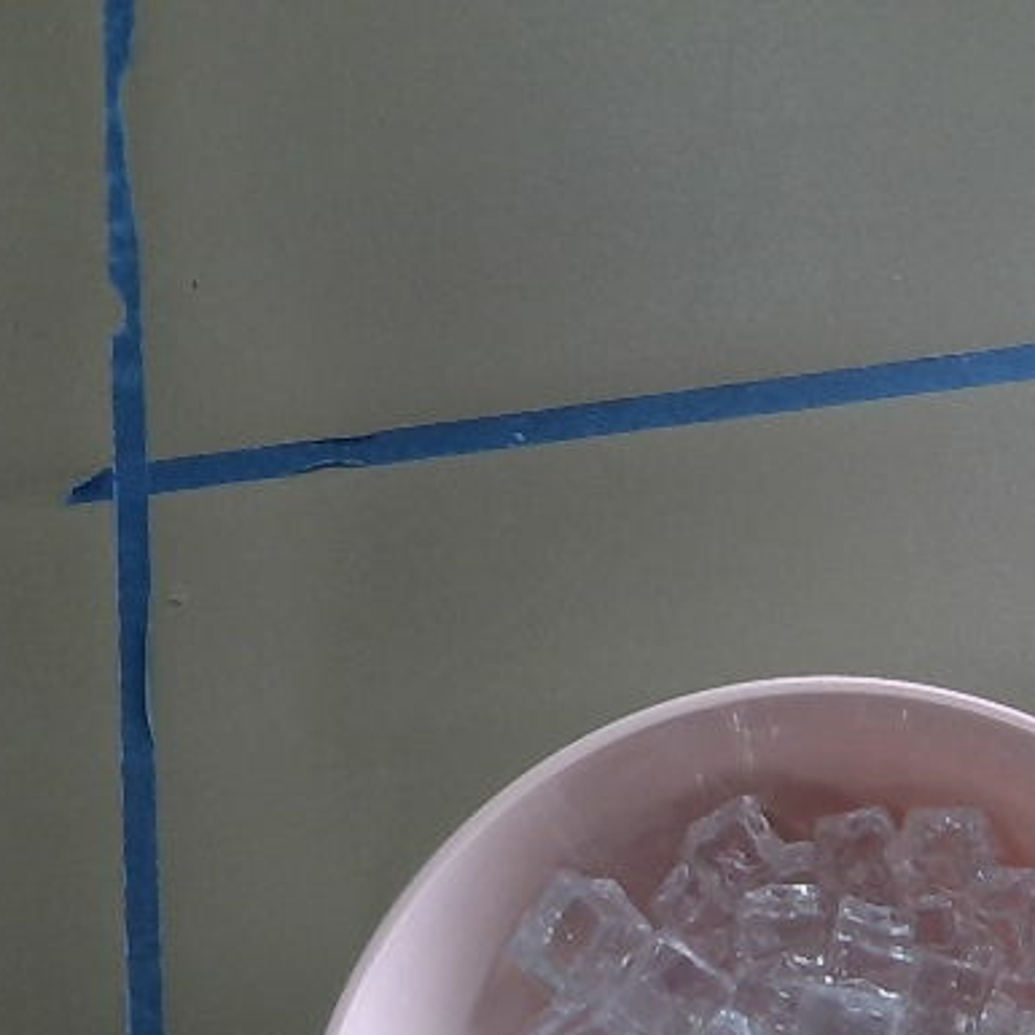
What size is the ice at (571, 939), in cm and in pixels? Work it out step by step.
True span ≈ 2.8 cm
Edge pixels: (536, 978), (618, 888)
Span in the image = √((618 − 536)² + (978 − 888)²) = 122 px
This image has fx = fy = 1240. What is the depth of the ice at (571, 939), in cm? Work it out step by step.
Depth = focal length × true span / span in the image = 1240 × 2.8 / 122 = 28.5 cm
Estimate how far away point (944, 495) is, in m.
0.347
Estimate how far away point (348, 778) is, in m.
0.345
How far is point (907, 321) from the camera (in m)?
0.356
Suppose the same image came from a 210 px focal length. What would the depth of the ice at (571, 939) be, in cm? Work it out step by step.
Depth = focal length × true span / span in the image = 210 × 2.8 / 122 = 4.8 cm
